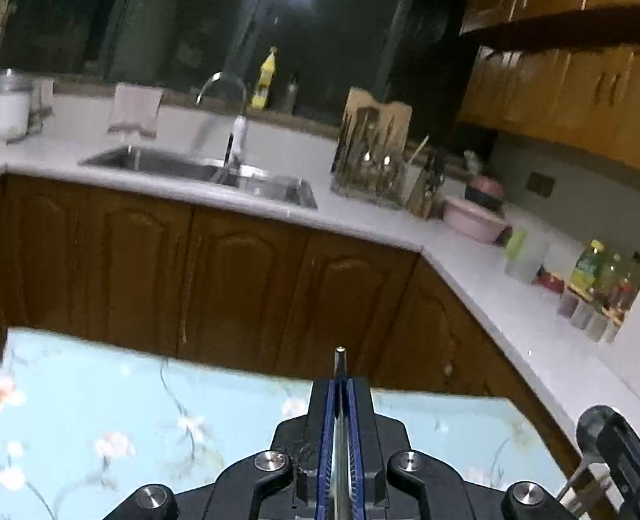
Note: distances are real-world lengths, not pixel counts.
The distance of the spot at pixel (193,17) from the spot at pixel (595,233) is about 1903 mm.
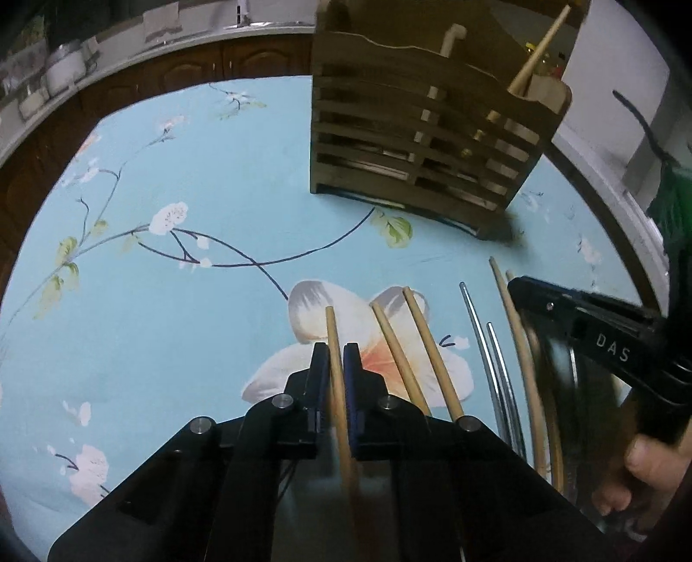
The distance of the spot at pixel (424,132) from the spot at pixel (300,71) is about 1070 mm.
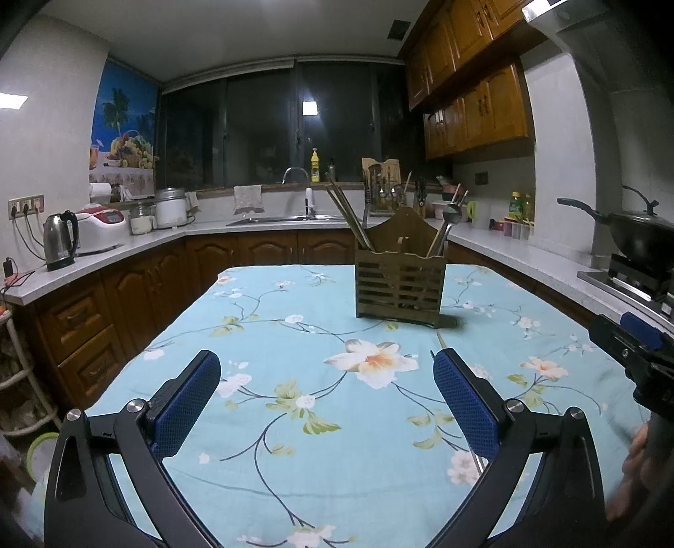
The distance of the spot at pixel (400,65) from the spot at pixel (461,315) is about 2359 mm.
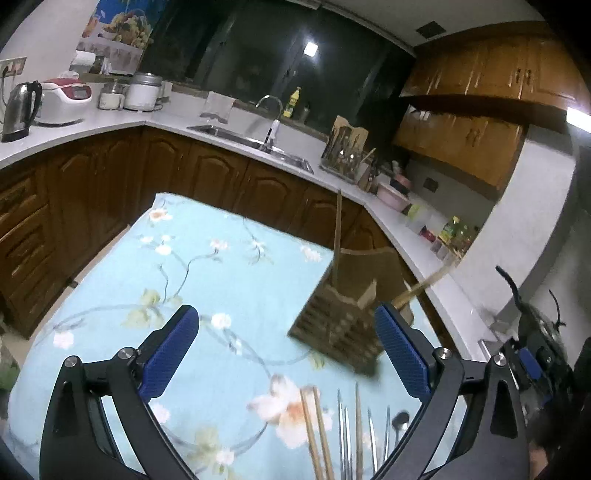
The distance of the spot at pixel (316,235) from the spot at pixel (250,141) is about 828 mm.
